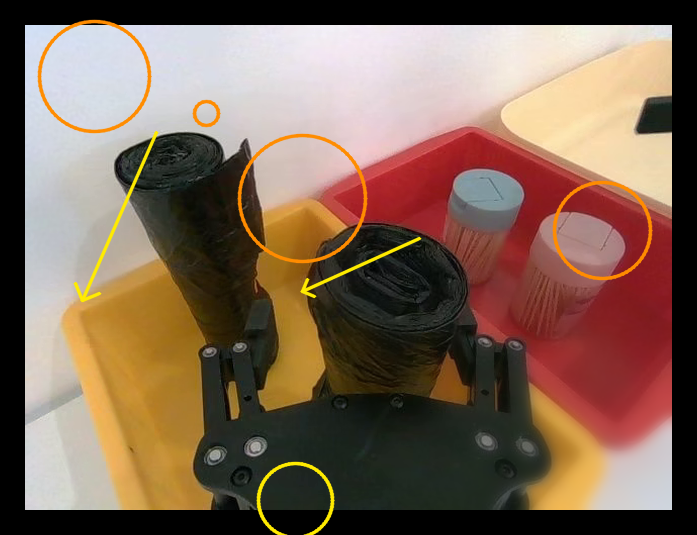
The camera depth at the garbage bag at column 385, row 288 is 131 mm.
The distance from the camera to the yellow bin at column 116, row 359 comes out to 250 mm.
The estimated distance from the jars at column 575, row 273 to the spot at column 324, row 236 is 162 mm.
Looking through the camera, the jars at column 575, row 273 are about 237 mm away.
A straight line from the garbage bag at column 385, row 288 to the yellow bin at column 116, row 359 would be 206 mm long.
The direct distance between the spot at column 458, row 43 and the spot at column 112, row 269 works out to 305 mm.
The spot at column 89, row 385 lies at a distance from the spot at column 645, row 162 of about 543 mm.
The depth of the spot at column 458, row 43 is 321 mm.
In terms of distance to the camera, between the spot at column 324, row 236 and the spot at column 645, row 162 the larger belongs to the spot at column 645, row 162.
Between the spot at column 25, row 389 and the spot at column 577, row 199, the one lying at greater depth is the spot at column 577, row 199.
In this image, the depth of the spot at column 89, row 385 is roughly 195 mm.
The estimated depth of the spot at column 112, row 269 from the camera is 236 mm.
